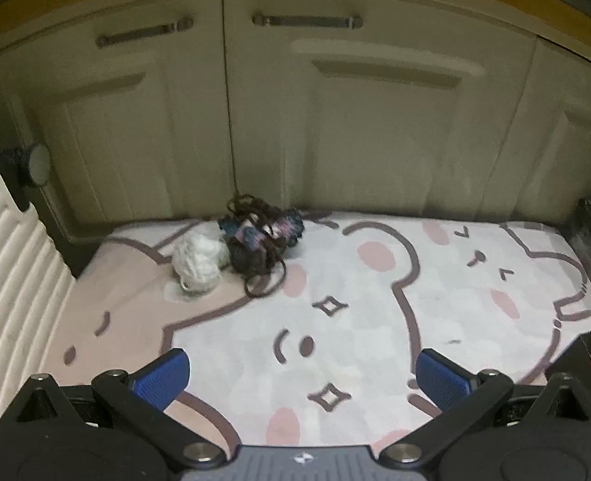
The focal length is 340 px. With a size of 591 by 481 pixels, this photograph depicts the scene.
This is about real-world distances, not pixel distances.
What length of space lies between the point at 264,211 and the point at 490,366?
296mm

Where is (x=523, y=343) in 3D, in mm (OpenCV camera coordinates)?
(258, 111, 315)

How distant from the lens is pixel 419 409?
0.265 meters

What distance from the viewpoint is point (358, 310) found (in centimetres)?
34.9

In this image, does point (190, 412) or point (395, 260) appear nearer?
point (190, 412)

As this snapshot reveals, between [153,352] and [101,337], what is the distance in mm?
70

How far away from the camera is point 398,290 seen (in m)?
0.370

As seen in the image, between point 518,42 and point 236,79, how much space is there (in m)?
0.324

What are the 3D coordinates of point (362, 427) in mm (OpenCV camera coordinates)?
(56, 156, 256)

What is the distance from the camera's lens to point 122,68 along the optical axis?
12.08 inches

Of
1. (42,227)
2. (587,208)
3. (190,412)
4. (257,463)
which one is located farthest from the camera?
(587,208)

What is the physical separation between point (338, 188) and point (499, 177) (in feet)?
0.770

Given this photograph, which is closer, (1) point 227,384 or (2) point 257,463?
(2) point 257,463

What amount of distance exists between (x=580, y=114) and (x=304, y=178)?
411 mm

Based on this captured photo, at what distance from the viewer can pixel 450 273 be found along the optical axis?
39.0cm

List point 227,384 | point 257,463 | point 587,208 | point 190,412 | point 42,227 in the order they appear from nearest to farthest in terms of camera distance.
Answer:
point 257,463, point 190,412, point 227,384, point 42,227, point 587,208

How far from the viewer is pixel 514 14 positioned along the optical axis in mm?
251

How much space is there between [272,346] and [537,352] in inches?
11.73

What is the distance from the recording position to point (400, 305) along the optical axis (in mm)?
354

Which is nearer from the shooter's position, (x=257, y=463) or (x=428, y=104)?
(x=257, y=463)

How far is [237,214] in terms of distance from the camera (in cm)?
39.9

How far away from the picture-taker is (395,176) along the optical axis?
427mm

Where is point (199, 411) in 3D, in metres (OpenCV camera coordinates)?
(-0.084, 0.146, 0.264)
